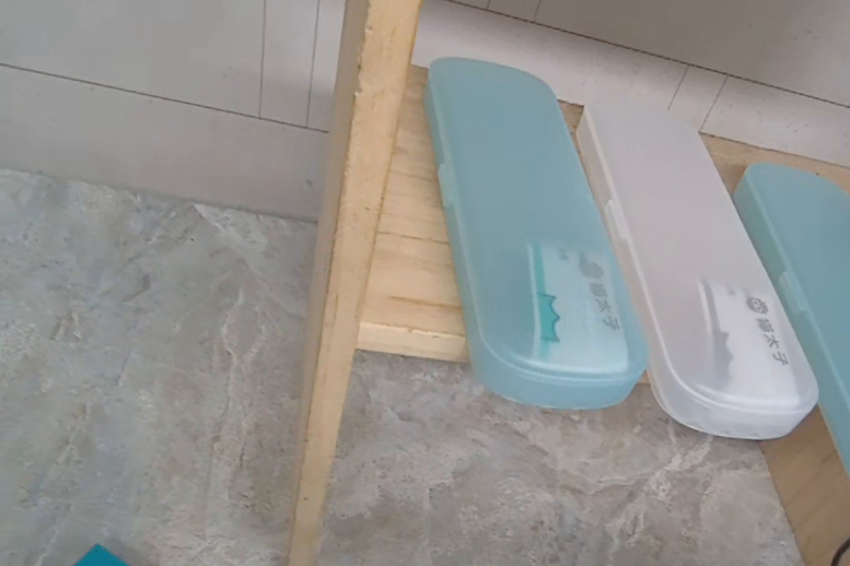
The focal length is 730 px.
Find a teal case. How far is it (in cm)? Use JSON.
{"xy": [556, 342], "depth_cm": 28.1}
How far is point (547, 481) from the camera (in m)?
0.519
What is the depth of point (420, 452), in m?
0.503
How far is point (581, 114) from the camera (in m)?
0.411
